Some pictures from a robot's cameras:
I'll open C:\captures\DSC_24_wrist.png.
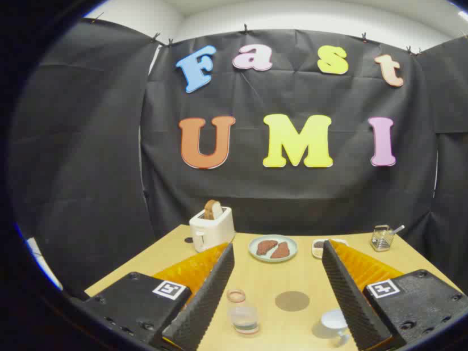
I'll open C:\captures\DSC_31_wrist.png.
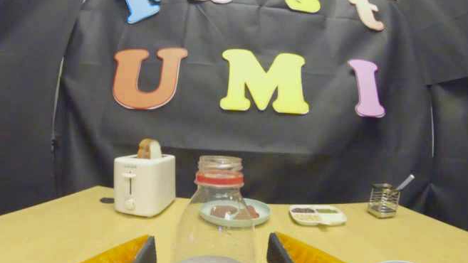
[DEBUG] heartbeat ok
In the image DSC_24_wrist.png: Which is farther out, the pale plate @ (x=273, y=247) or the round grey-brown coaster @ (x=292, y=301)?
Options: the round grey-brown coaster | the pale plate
the pale plate
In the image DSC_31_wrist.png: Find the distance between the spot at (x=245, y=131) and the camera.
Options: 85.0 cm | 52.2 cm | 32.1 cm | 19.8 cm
85.0 cm
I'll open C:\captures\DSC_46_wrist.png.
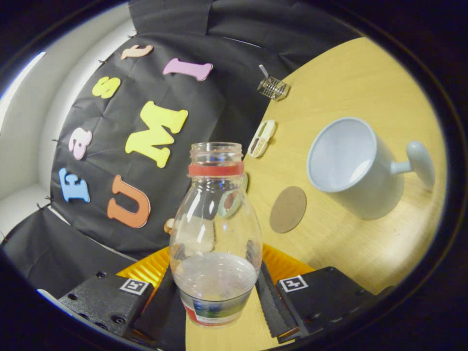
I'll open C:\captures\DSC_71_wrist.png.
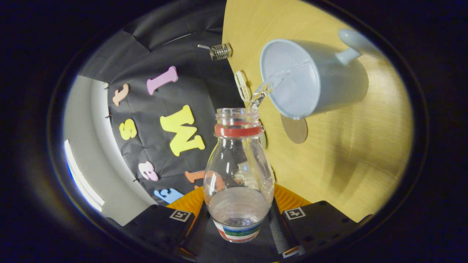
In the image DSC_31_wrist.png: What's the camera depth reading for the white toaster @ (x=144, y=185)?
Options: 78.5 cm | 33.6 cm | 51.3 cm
51.3 cm
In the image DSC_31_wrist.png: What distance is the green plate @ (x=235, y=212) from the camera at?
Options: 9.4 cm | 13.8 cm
13.8 cm
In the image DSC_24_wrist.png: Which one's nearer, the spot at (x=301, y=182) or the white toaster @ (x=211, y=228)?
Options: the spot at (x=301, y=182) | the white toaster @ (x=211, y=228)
the white toaster @ (x=211, y=228)
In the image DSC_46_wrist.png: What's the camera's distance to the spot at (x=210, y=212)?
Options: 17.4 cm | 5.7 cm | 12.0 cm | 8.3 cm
8.3 cm
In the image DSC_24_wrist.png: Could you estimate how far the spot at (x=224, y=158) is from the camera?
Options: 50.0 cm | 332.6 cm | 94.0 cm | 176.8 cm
94.0 cm
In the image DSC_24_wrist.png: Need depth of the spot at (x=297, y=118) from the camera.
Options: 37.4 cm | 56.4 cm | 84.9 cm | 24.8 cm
84.9 cm
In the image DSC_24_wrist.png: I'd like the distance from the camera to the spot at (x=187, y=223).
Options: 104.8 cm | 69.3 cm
104.8 cm
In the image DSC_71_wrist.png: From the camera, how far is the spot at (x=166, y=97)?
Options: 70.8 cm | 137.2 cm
70.8 cm
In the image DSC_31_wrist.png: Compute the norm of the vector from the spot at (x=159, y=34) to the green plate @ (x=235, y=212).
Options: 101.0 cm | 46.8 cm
101.0 cm
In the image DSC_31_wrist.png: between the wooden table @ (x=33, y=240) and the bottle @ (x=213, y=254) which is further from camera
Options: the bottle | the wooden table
the wooden table
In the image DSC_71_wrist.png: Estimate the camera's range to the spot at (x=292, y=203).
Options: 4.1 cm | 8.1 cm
8.1 cm
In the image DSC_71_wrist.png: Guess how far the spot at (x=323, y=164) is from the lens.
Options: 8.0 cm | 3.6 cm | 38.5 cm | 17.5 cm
17.5 cm
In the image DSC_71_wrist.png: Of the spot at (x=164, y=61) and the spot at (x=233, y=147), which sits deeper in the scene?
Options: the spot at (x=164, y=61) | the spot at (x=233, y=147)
the spot at (x=164, y=61)
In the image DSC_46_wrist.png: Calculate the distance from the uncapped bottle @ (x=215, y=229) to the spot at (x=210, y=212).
1.1 cm
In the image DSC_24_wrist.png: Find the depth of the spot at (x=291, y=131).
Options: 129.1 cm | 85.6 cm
85.6 cm
